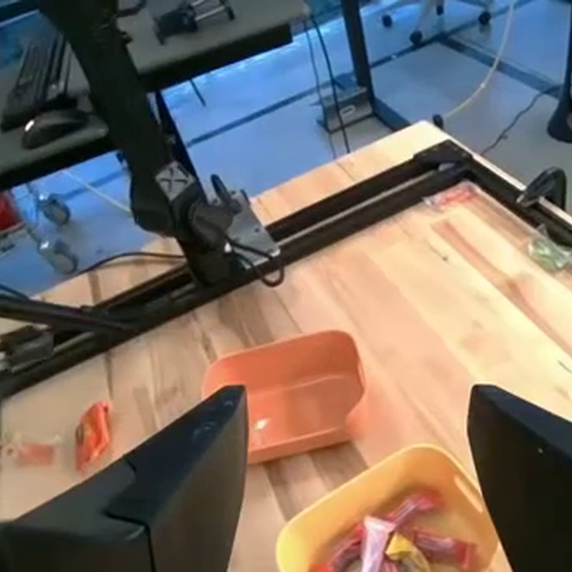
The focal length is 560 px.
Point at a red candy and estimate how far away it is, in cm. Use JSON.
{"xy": [446, 550], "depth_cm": 42.9}
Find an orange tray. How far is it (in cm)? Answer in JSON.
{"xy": [299, 374], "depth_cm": 59.5}
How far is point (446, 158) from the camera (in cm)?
79.8
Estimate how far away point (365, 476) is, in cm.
44.6
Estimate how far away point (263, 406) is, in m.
0.590
